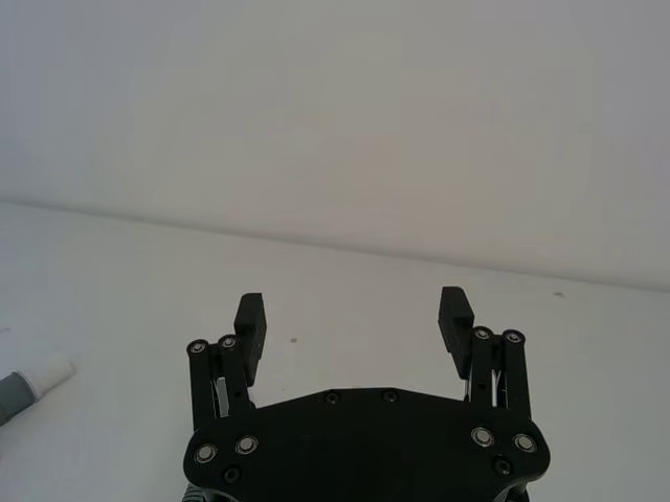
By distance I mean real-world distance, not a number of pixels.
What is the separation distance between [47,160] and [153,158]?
5.78 inches

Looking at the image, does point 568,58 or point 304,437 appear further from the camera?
point 568,58

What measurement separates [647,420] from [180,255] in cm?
44.4

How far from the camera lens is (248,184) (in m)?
0.467

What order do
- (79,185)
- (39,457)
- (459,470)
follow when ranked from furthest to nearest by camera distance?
(79,185)
(39,457)
(459,470)

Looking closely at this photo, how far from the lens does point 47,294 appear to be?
388mm

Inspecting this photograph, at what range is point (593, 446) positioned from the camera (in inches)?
10.95

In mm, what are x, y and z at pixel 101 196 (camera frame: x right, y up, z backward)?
(-302, 70, -522)

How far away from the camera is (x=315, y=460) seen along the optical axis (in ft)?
0.324

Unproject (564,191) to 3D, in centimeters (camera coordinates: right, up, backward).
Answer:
(21.6, 5.6, -38.8)

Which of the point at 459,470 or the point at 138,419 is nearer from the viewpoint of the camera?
the point at 459,470

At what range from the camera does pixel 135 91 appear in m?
0.436

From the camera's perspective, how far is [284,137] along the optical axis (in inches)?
16.80

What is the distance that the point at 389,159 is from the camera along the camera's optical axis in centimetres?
41.2

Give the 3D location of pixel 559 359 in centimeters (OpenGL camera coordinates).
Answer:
(18.4, -9.0, -33.8)

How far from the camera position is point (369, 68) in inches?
14.62

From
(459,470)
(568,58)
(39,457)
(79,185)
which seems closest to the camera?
(459,470)

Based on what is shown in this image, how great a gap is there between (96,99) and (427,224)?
0.387 m

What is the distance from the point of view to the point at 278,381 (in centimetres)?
31.3

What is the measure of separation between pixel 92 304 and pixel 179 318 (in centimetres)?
8.7

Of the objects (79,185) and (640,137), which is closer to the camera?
(640,137)

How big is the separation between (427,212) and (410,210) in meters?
0.018

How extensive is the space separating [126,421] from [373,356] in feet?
0.611
